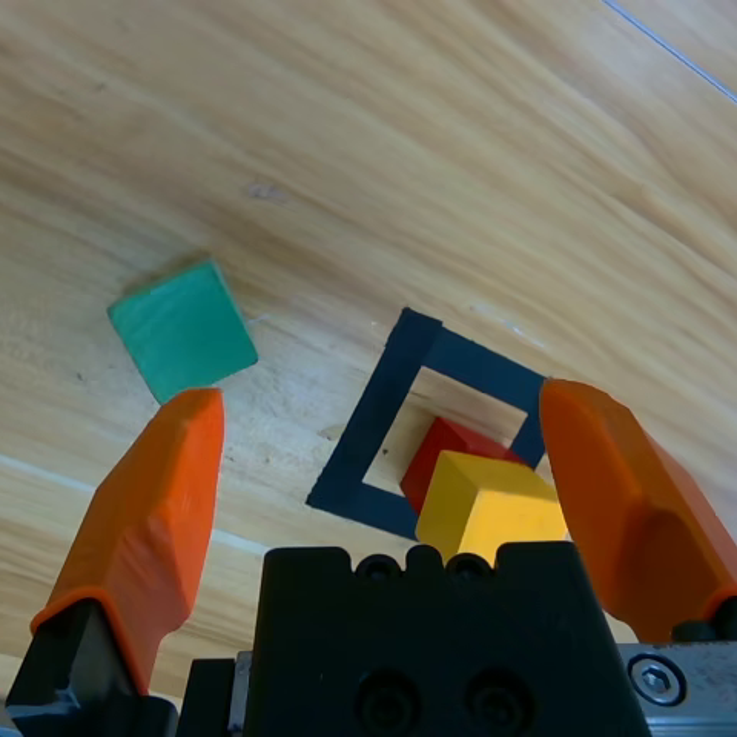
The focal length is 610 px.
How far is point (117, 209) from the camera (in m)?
0.237
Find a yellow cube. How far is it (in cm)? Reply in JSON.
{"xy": [485, 502], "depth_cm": 21.2}
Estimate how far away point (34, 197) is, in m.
0.230
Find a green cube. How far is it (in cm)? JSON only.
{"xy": [181, 329], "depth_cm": 21.4}
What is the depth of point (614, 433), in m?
0.113
